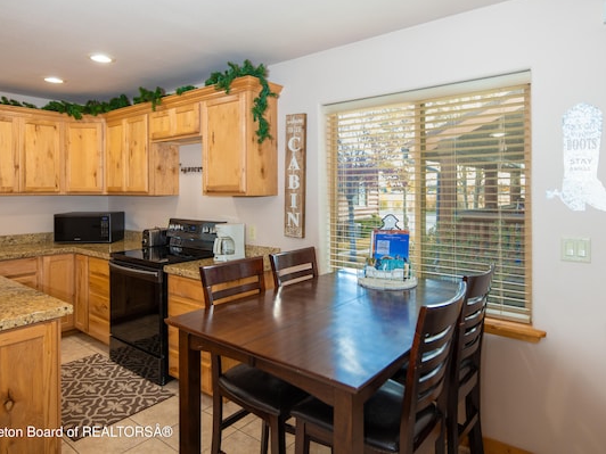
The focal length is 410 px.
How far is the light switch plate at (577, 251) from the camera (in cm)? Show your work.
Opposite edges: (560, 250), (591, 250)
Real size ≈ 14.9 cm
Apparent size = 591 - 560 = 31 px
Distance from the camera = focal length · real size / apparent size = 410 · 14.9 / 31 = 197.1 cm
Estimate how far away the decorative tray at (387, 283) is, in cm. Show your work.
Opposite edges: (358, 283), (416, 284)
Real size ≈ 31.7 cm
Apparent size = √((416 - 358)² + (284 - 283)²) = 58 px
Distance from the camera = focal length · real size / apparent size = 410 · 31.7 / 58 = 224.1 cm
